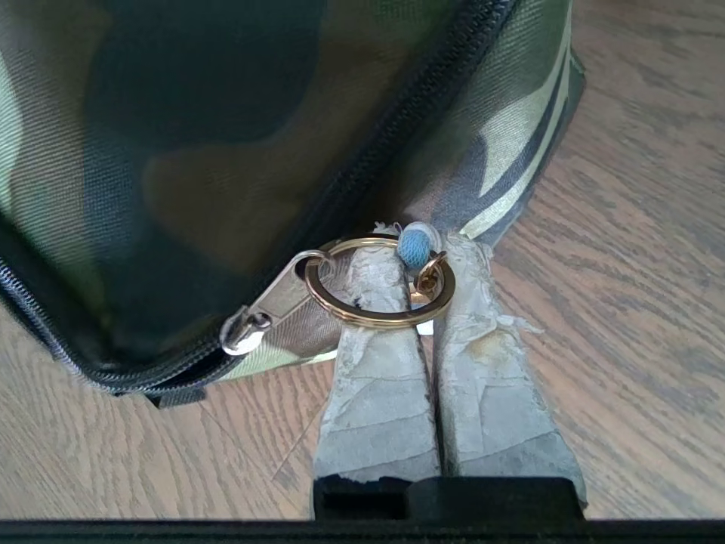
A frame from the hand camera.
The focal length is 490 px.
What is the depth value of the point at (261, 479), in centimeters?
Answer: around 31.3 cm
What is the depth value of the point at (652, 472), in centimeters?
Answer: around 22.4 cm
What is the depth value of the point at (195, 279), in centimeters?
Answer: around 13.6 cm
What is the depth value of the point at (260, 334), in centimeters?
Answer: around 12.1 cm
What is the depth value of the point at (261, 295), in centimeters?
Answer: around 11.8 cm
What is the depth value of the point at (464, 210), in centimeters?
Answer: around 14.0 cm
